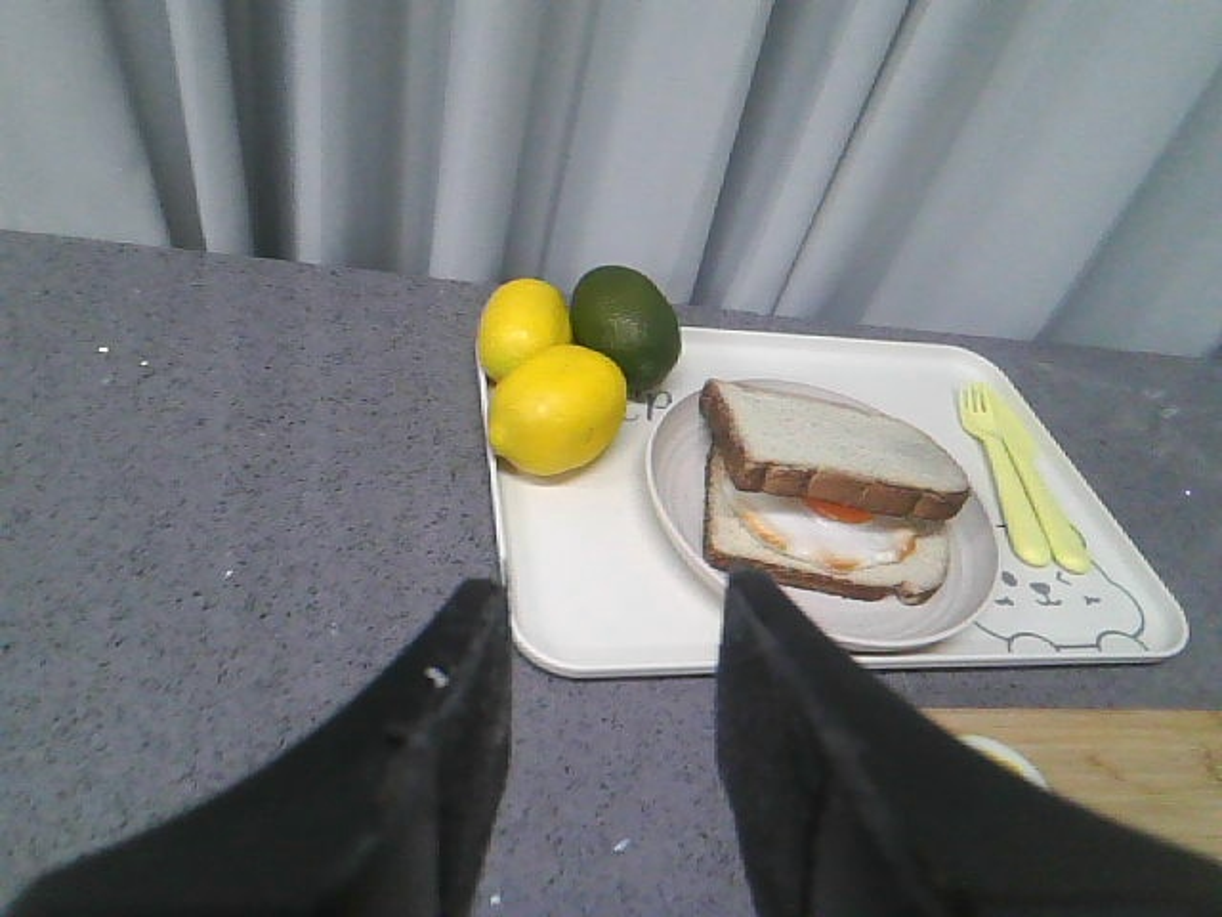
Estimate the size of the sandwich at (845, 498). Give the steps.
Physical span ≈ 12.7 cm
Opposite edges: (706, 471), (948, 519)
Span in pixels = sqrt((948 - 706)^2 + (519 - 471)^2) = 247 px
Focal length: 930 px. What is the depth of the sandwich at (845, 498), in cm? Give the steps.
Depth = focal length * physical span / span in pixels = 930 * 12.7 / 247 = 47.8 cm
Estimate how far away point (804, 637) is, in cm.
9.5
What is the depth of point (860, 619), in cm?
47.5
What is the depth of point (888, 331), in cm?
70.4
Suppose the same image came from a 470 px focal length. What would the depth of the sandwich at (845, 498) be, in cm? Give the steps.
Depth = focal length * physical span / span in pixels = 470 * 12.7 / 247 = 24.2 cm
